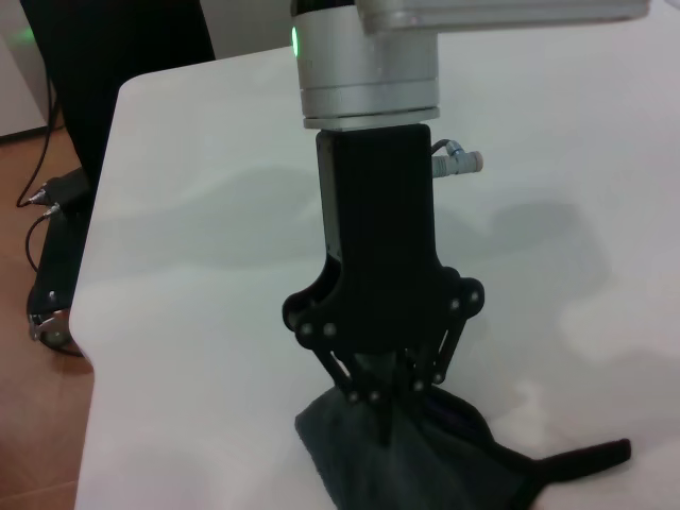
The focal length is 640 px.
Depth-wise, which is further back, the spot at <312, 388> or the rag at <426, 463>? Answer in a sentence. When the spot at <312, 388> and the rag at <426, 463> are compared by camera distance, the farther is the spot at <312, 388>.
Give me the depth of the spot at <232, 400>. Give it in centimetres. No need to be exact. Answer in a sentence. In camera coordinates, the spot at <232, 400> has a depth of 37 cm.
Which of these two is further from the camera: the spot at <61, 492>, the spot at <404, 349>? Answer in a sentence. Comparing the spot at <404, 349> and the spot at <61, 492>, the more distant object is the spot at <61, 492>.
Depth to the spot at <369, 190>, please. Give it in centimetres. No need to be exact. Answer in a sentence. The camera sees the spot at <369, 190> at a depth of 25 cm.
how far away is the spot at <413, 485> from the camera in this shot
Give it in centimetres. No need to be exact. Answer in a sentence. The distance between the lens and the spot at <413, 485> is 29 cm.
Tell me if the spot at <590, 339> is beyond 51 cm from the camera. (yes/no) no
